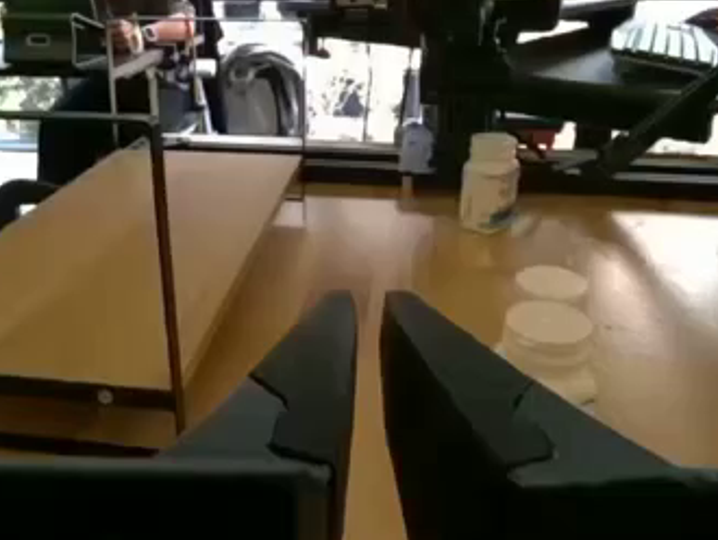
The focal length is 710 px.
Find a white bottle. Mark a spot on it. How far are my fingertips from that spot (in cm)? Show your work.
Where the fingertips would meet: pixel (368, 323), depth: about 11.0 cm
White bottle: pixel (494, 168), depth: about 63.1 cm
Forward = object depth - fingertip depth = 63.1 - 11.0 = 52.1 cm
Right of the fingertips: about 16.2 cm
Down from the fingertips: about -4.7 cm
Straight-line distance = sqrt(forward^2 + right^2 + down^2) = sqrt(52.1^2 + 16.2^2 + (-4.7)^2) = 54.8 cm
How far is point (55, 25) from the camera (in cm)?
173.5
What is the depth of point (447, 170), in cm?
76.1
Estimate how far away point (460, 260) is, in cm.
56.3
